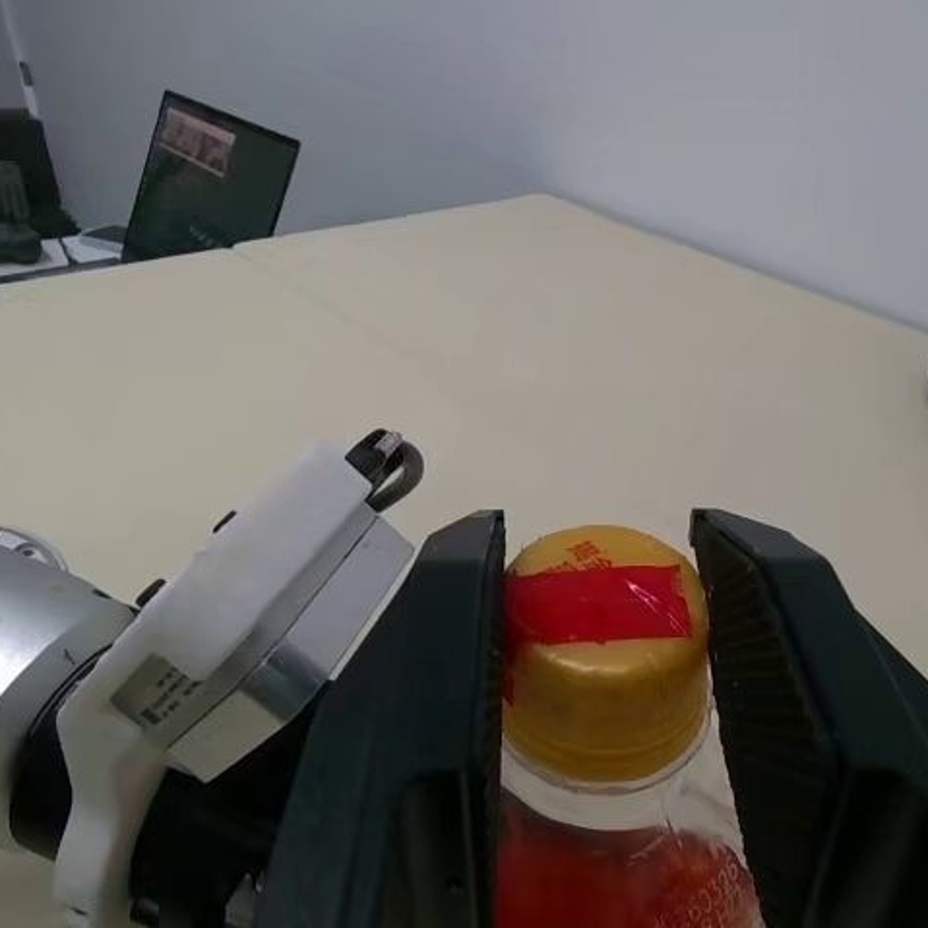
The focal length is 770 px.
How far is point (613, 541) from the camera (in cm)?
9.6
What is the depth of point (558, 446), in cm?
43.3
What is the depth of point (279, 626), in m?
0.109
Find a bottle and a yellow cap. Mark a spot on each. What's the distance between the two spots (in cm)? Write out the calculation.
Bottle: at (597, 622), depth ≈ 8.5 cm
Yellow cap: at (597, 713), depth ≈ 8.3 cm
Gap in the image plane ≈ 1.0 cm
Depth gap = 8.5 - 8.3 = 0.2 cm
Straight-line distance = sqrt(gap in the image plane^2 + depth gap^2) = sqrt(1.0^2 + 0.2^2) = 1.0 cm
